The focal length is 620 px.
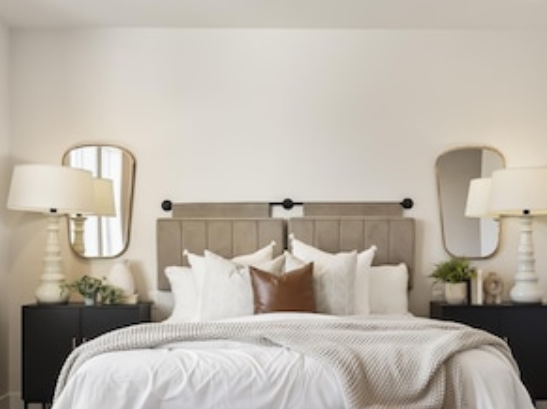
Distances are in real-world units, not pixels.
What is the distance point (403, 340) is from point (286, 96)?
2397mm

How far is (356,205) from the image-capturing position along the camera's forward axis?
174 inches

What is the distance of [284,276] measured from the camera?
3518 mm

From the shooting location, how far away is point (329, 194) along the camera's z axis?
4.47 meters

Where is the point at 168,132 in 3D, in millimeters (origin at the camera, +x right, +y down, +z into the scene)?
(-752, -514, 4528)

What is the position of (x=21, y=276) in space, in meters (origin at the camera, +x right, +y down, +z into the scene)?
(-1.79, 0.52, 4.46)

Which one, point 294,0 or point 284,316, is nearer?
point 284,316

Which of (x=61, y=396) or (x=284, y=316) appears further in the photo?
(x=284, y=316)

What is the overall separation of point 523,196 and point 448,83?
1.07 metres

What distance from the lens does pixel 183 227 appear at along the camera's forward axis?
4.39 m

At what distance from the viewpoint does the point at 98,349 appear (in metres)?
2.59

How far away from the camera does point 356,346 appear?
252 centimetres

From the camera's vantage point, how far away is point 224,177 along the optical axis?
4.49 meters

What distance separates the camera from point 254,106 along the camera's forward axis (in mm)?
4515

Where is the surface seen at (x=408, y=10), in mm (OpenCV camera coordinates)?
(898, -1275, 4128)

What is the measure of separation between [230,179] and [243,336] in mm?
2019

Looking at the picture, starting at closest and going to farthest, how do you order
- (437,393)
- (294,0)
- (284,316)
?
(437,393) → (284,316) → (294,0)

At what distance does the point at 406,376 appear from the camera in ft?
7.84

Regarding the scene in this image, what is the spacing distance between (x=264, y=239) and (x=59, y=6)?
6.67 feet

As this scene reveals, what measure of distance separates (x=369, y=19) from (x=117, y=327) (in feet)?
8.76

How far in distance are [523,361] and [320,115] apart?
2190mm

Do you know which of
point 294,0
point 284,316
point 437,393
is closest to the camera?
point 437,393

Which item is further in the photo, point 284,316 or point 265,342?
point 284,316
